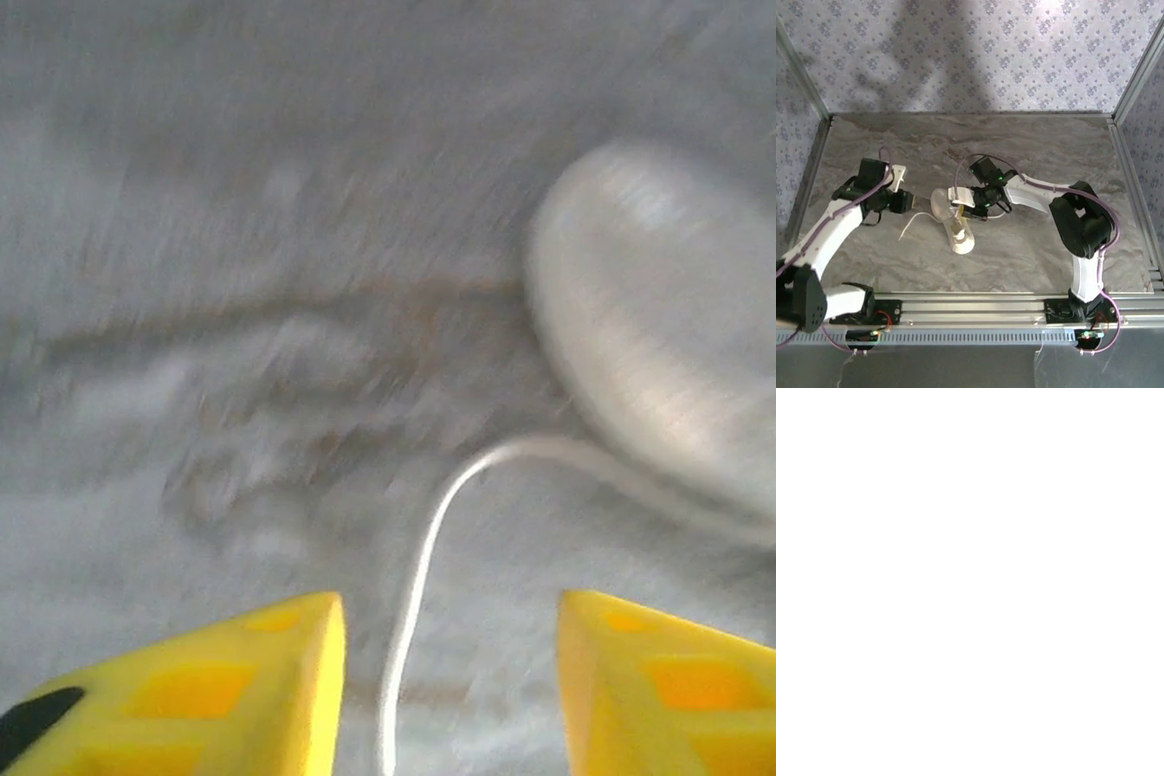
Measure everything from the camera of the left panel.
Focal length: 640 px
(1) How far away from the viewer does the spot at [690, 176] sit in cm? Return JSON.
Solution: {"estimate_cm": 19.2}
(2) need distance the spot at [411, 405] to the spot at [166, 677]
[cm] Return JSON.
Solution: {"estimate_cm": 14.3}
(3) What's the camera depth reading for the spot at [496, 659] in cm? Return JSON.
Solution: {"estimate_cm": 20.3}
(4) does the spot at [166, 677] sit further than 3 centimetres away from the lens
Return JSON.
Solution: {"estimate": true}
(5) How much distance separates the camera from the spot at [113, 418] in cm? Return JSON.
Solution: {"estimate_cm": 20.2}
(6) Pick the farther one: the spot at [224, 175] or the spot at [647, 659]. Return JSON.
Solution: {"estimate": "spot at [224, 175]"}
